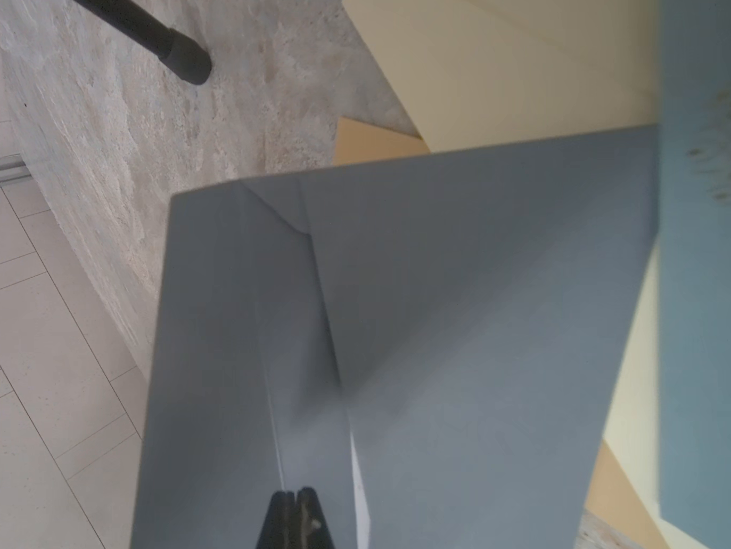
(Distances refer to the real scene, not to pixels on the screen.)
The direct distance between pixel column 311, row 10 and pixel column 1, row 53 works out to fifty-one centimetres.
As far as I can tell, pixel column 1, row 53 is thirty-eight centimetres from the camera.
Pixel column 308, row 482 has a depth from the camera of twelve centimetres.
